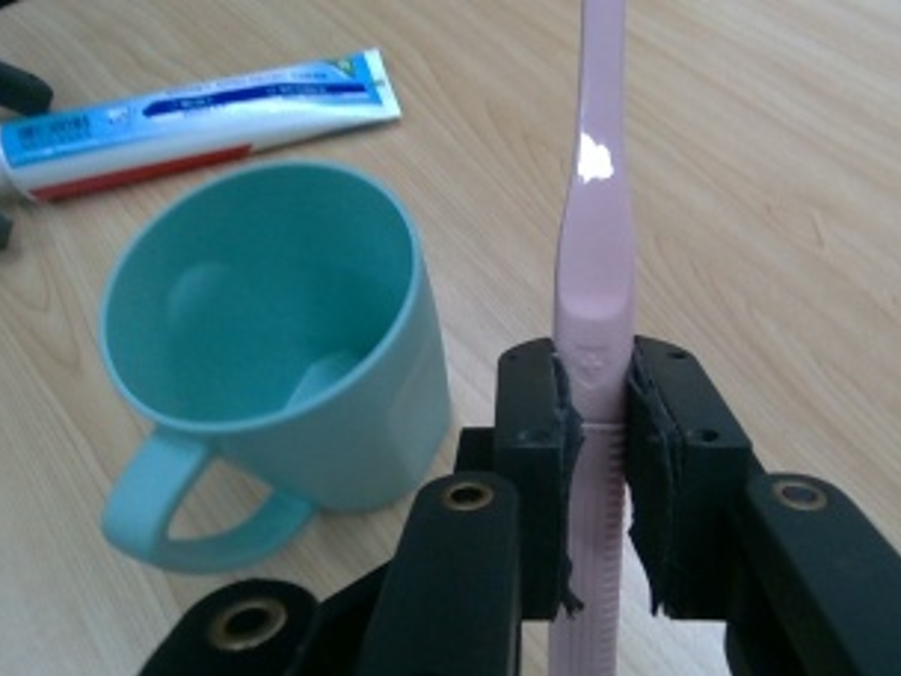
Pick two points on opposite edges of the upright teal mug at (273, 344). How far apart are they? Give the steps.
Real span ≈ 12.2 cm
Edge pixels: (270, 164), (277, 550)
Span in pixels = √((277 - 270)² + (550 - 164)²) = 386 px
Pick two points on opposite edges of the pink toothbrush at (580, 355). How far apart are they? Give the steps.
Real span ≈ 1.1 cm
Edge pixels: (554, 354), (628, 357)
Span in pixels = √((628 - 554)² + (357 - 354)²) = 74 px
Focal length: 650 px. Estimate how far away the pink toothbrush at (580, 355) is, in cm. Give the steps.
Depth = focal length × real span / span in pixels = 650 × 1.1 / 74 = 9.7 cm
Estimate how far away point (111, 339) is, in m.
0.170
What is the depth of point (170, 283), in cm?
19.6
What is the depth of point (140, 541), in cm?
15.5
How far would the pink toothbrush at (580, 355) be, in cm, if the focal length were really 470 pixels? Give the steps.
Depth = focal length × real span / span in pixels = 470 × 1.1 / 74 = 7.0 cm
